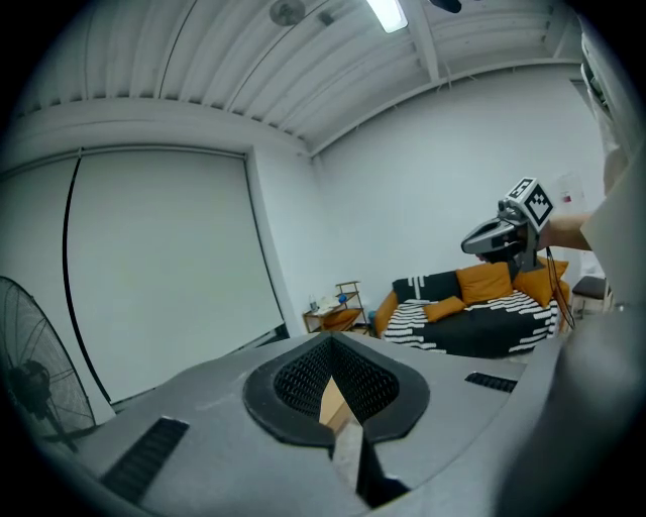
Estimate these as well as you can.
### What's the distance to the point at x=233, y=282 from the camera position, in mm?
Around 1221 mm.

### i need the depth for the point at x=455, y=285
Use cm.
I'd estimate 131.0 cm.

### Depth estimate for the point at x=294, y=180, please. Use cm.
The camera is 175.9 cm from the point at x=294, y=180.

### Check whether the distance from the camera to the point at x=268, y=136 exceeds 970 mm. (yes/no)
Yes

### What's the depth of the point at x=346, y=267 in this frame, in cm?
The depth is 215.8 cm.

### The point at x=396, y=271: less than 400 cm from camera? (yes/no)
Yes

